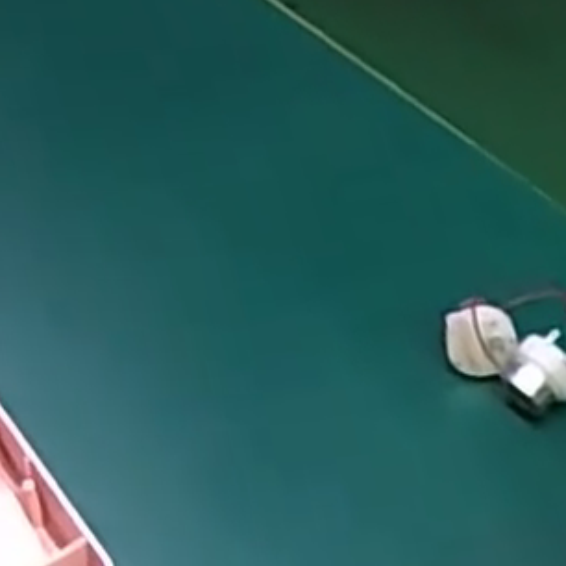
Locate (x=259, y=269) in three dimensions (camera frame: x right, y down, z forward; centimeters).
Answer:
(-1.3, -0.8, 76.5)

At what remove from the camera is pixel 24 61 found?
33.14 inches

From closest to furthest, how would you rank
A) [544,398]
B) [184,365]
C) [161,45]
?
[544,398] → [184,365] → [161,45]

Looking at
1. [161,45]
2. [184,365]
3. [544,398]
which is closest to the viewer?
[544,398]

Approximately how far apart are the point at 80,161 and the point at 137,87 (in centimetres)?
6.1

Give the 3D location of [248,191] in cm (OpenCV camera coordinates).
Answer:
(-2.0, -5.4, 78.3)

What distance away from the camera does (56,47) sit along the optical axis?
845 mm

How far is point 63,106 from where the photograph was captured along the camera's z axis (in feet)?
2.715

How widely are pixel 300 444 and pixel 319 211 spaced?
14.6cm

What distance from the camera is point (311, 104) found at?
777mm

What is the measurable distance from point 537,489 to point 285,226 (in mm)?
219

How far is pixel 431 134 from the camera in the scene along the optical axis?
0.747 meters

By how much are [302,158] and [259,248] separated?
0.059 metres

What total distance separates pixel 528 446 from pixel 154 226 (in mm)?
267

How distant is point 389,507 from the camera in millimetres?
676

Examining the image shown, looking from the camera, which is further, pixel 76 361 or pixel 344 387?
pixel 76 361

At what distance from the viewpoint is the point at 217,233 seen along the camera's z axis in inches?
30.77

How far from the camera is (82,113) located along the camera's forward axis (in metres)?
0.824

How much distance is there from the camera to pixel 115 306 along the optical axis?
0.779 metres

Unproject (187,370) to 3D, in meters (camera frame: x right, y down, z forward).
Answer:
(-0.054, 0.049, 0.750)

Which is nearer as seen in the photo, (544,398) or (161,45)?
(544,398)

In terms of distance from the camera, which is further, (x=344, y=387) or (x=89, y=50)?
(x=89, y=50)

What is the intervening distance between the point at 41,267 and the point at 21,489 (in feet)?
0.799
